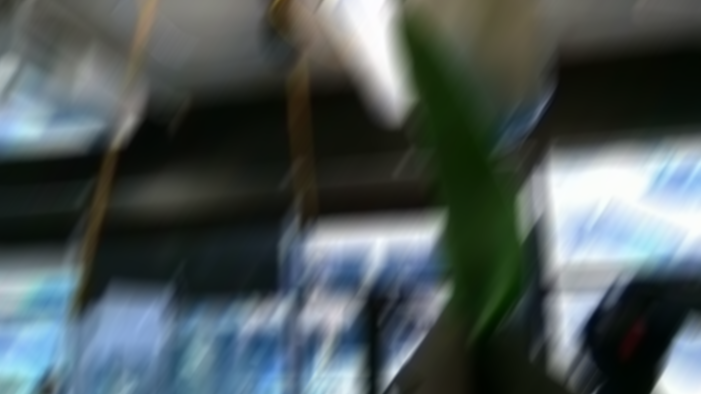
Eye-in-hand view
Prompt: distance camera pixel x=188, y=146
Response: In this image, the depth of pixel x=188, y=146 is roughly 3.28 metres.

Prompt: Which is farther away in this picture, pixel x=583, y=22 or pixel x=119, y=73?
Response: Of pixel x=583, y=22 and pixel x=119, y=73, the one sitting further away is pixel x=119, y=73.

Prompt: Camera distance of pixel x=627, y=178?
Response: Looking through the camera, pixel x=627, y=178 is about 2.79 metres away.

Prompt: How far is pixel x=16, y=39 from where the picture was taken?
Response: Relative to the camera, pixel x=16, y=39 sits at a depth of 2.68 metres.

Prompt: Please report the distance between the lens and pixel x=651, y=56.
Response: The range from the camera to pixel x=651, y=56 is 2.76 metres.

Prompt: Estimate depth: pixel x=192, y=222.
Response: Relative to the camera, pixel x=192, y=222 sits at a depth of 3.28 metres.

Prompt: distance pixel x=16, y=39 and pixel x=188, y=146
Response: As the crow flies, pixel x=16, y=39 to pixel x=188, y=146 is 0.91 metres.

